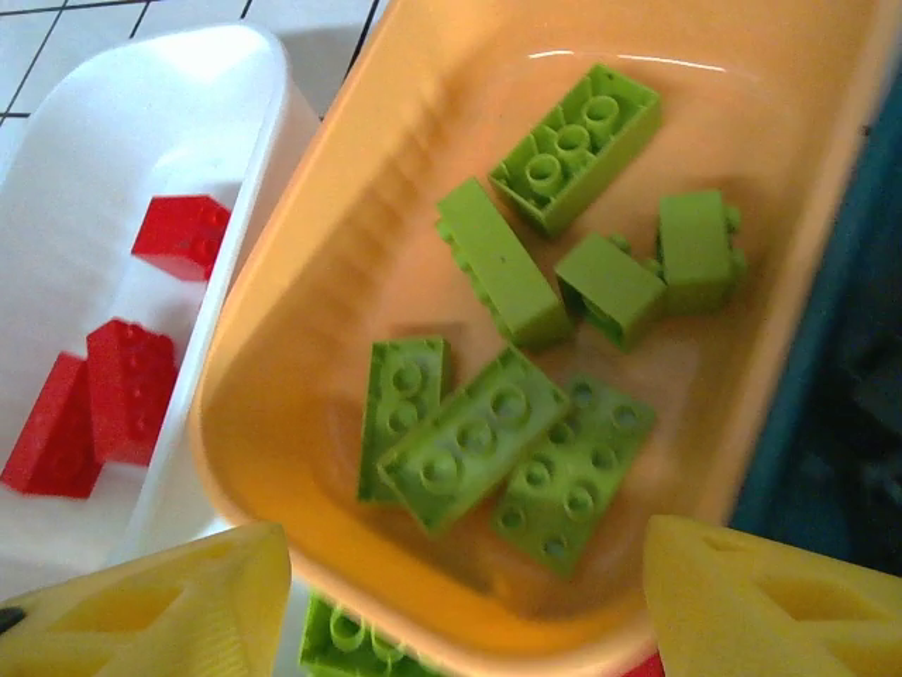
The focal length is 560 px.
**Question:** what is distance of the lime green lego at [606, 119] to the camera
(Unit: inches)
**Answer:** 8.7

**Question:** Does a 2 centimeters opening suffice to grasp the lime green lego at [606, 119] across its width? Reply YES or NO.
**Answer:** NO

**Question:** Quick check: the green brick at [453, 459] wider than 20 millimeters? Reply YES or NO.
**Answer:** YES

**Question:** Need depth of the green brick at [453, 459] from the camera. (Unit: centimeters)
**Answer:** 18.8

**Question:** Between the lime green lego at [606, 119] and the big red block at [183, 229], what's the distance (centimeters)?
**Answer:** 19.2

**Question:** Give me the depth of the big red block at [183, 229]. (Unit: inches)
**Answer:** 10.1

